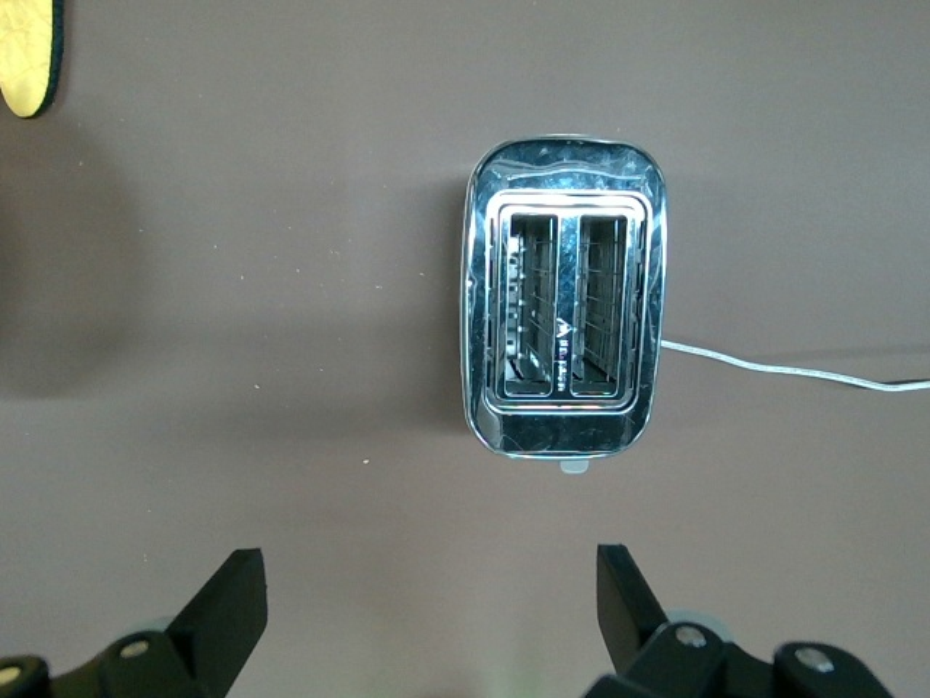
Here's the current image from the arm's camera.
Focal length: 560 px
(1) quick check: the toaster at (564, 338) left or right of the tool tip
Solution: Right, no doubt.
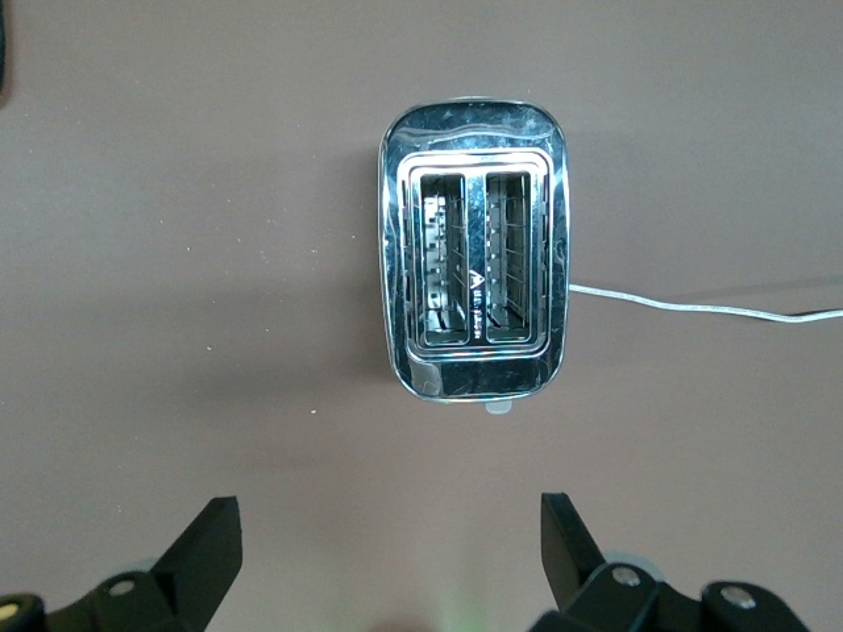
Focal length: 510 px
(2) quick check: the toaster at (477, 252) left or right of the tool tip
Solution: Right, no doubt.
